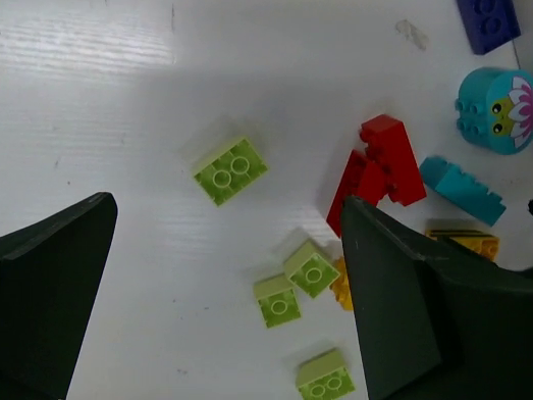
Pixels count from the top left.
> how far do I still have to push forward to be even with the lime green brick @ [231, 170]
roughly 3.7 inches
